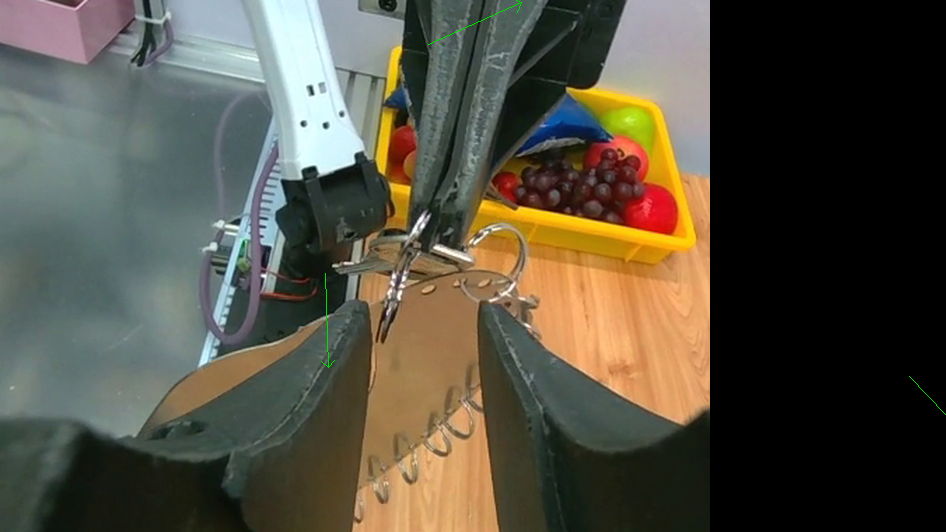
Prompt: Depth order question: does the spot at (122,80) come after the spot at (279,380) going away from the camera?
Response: Yes

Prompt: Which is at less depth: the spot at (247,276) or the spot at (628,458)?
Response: The spot at (628,458)

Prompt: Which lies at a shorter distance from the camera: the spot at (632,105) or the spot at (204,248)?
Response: The spot at (204,248)

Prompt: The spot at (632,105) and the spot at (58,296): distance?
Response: About 27.5 in

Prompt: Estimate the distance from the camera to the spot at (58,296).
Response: About 22.7 in

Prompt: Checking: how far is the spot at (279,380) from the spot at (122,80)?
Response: About 28.8 in

